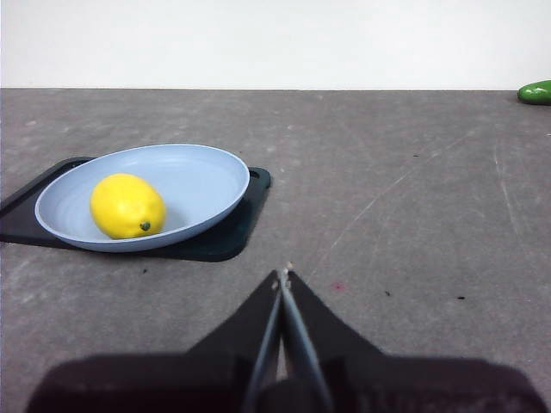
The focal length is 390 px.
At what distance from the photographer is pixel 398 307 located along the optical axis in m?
0.28

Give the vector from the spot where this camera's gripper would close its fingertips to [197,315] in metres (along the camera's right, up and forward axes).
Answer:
(-0.063, -0.051, 0.161)

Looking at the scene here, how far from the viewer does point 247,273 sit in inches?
12.64

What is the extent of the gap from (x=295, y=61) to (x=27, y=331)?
2.023 ft

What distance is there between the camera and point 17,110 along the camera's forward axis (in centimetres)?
69.5

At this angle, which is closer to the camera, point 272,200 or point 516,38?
point 272,200

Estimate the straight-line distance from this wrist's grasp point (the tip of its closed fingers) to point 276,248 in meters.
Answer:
0.22

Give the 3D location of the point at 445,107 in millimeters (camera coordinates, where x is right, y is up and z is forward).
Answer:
(269, 162, 644)

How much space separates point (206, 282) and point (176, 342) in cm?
5.8

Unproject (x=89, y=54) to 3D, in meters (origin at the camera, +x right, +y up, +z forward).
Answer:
(-0.379, 0.298, 0.770)

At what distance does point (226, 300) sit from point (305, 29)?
1.871ft

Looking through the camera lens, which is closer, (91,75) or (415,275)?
(415,275)

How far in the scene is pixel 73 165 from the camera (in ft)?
1.60

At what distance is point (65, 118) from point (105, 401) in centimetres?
70.9

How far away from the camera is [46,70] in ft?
2.61

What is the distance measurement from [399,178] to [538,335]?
0.734 ft

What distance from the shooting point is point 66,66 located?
2.583 feet

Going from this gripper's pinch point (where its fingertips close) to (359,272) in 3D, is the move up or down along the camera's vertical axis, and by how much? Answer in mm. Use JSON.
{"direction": "down", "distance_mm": 25}

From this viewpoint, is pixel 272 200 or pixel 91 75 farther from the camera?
pixel 91 75

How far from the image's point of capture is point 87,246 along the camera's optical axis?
1.028ft

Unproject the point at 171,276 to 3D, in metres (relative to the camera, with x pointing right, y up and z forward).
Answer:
(-0.091, -0.059, 0.320)

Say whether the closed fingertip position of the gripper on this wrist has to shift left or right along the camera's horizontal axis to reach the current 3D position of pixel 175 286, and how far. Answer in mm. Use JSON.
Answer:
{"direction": "left", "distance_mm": 86}

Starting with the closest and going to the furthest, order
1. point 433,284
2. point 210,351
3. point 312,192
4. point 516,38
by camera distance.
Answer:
1. point 210,351
2. point 433,284
3. point 312,192
4. point 516,38

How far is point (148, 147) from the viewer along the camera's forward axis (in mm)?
465

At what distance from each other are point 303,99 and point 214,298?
49.5 centimetres

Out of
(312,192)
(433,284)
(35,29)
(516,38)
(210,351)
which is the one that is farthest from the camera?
(35,29)

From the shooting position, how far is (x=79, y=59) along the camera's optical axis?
0.78m
